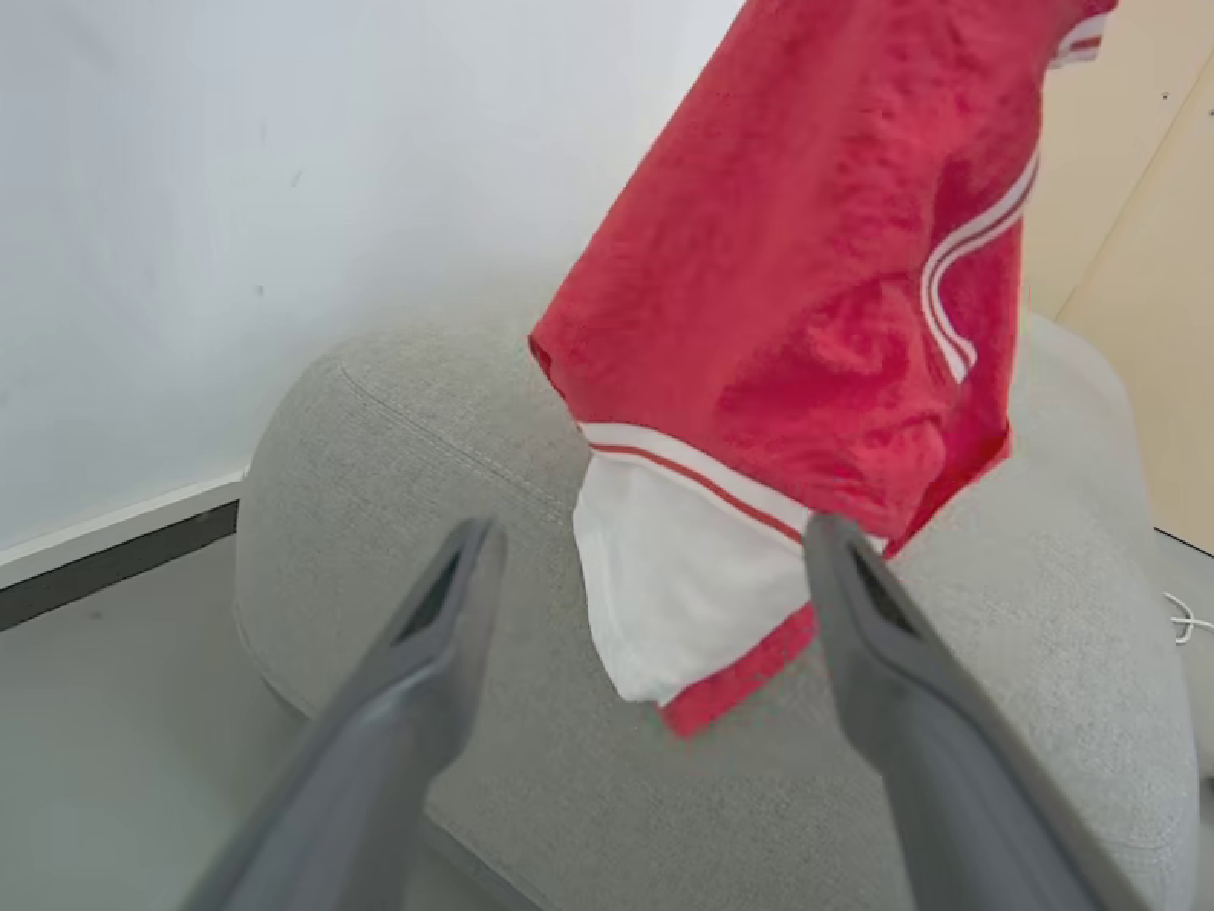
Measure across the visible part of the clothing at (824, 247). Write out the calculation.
Actual size ≈ 15.2 cm
Endpoints: (656, 139), (1011, 369)
Size in pixels = √((1011 − 656)² + (369 − 139)²) = 423 px
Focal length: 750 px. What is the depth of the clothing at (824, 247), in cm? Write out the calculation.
Distance = focal length × actual size / size in pixels = 750 × 15.2 / 423 = 27.0 cm
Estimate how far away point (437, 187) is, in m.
0.74
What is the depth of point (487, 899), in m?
0.52
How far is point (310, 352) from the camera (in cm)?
71.0
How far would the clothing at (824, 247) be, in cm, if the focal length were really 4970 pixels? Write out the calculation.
Distance = focal length × actual size / size in pixels = 4970 × 15.2 / 423 = 178.6 cm
